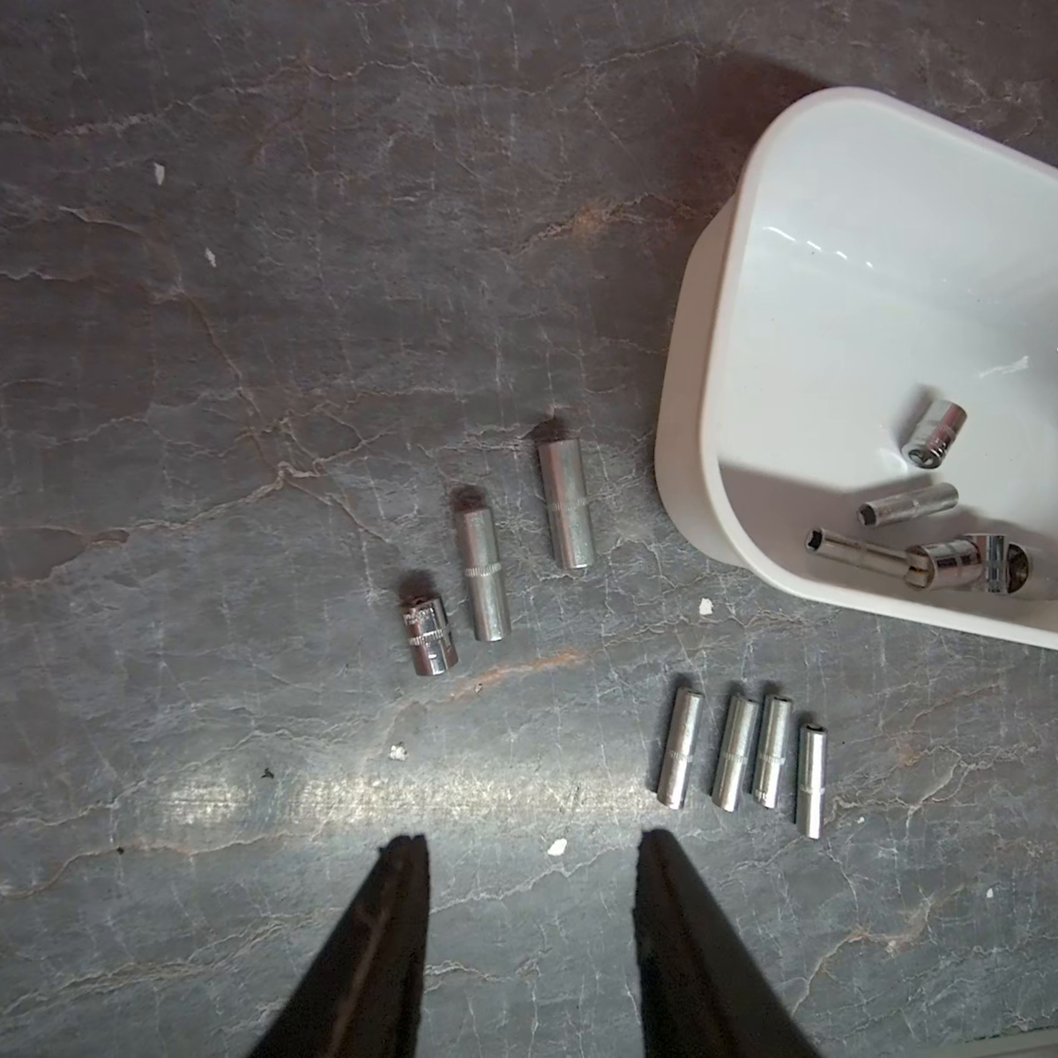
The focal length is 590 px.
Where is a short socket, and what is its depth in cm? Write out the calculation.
Pixel: (927, 446)
Opposite edges: (916, 466), (952, 403)
Size in pixels = √((952 - 916)² + (466 - 403)²) = 73 px
Actual size ≈ 3.2 cm
Depth = focal length · actual size / size in pixels = 590 · 3.2 / 73 = 25.9 cm
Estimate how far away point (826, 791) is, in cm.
28.9
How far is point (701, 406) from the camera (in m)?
0.188
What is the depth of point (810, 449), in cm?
27.3
